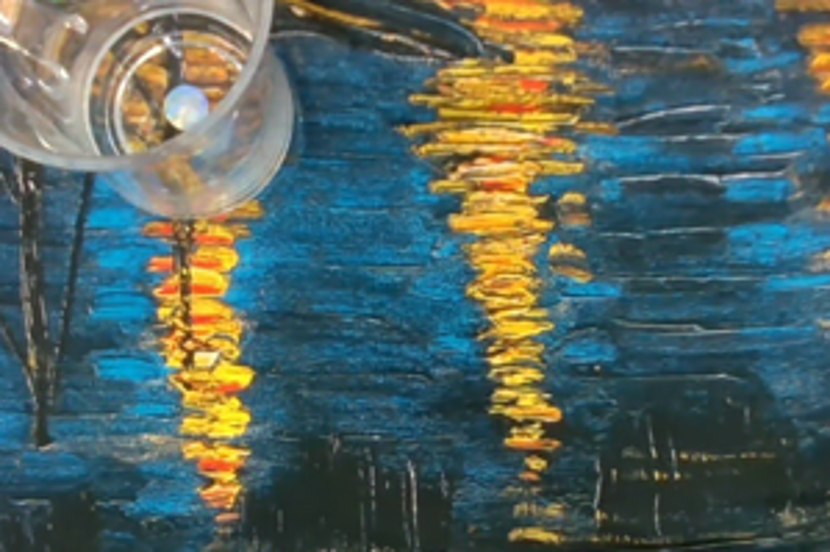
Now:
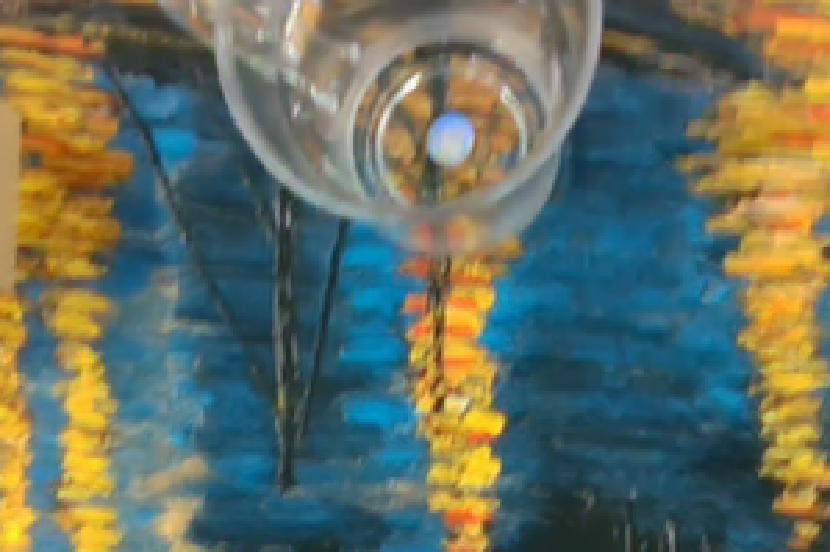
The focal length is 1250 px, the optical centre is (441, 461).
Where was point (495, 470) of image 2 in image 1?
[245, 419]
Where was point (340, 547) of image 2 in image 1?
[96, 498]
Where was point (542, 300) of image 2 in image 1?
[283, 259]
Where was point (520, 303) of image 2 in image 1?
[262, 262]
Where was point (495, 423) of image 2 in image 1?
[243, 375]
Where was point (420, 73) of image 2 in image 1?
[154, 45]
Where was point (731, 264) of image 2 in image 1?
[456, 222]
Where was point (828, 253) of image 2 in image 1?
[543, 210]
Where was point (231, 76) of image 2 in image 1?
out of view
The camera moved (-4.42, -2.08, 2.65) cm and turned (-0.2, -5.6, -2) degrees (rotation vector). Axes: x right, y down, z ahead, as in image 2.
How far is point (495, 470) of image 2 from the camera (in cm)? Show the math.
In image 1: (245, 419)
Lens distortion: small
Without the rotation = (245, 419) rotated by (0.2, 5.6, 2) degrees = (370, 410)
Shift in x = 370 − 495 = -125 px
Pixels from centre = 370 − 441 = -71 px
Depth = (focal length × move right − pixels from centre × move ahead) / shift = (1250 × (-4.42) − (-71) × 2.65) / (-125) = (-5525 − (-188.15)) / (-125) = -5336.85 / (-125) = 42.7 cm
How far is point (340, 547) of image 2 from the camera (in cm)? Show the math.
In image 1: (96, 498)
Lens distortion: small
Without the rotation = (96, 498) rotated by (0.2, 5.6, 2) degrees = (223, 483)
Shift in x = 223 − 340 = -117 px
Pixels from centre = 223 − 441 = -218 px
Depth = (focal length × move right − pixels from centre × move ahead) / shift = (1250 × (-4.42) − (-218) × 2.65) / (-117) = (-5525 − (-577.7)) / (-117) = -4947.3 / (-117) = 42.3 cm
